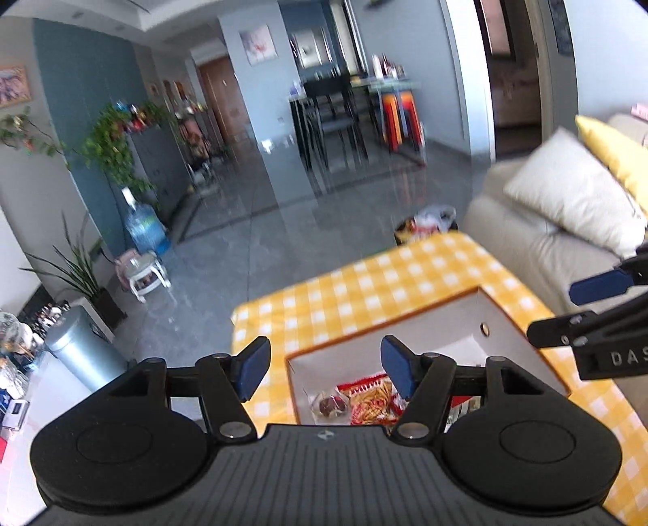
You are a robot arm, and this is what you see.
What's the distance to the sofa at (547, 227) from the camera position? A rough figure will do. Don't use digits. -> sixty-two centimetres
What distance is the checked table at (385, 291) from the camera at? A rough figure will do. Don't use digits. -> fifty-eight centimetres
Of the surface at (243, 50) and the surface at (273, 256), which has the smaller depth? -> the surface at (273, 256)
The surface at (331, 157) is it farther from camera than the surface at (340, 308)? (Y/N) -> Y
